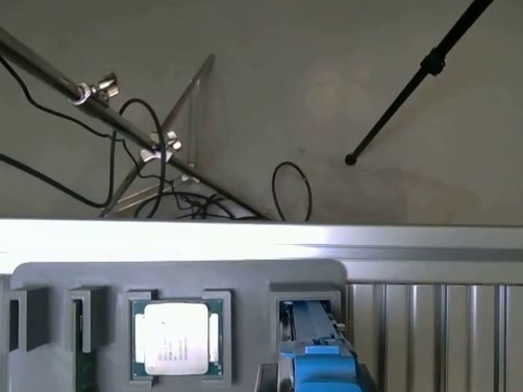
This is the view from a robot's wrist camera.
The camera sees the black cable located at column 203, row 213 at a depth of 105.7 cm.
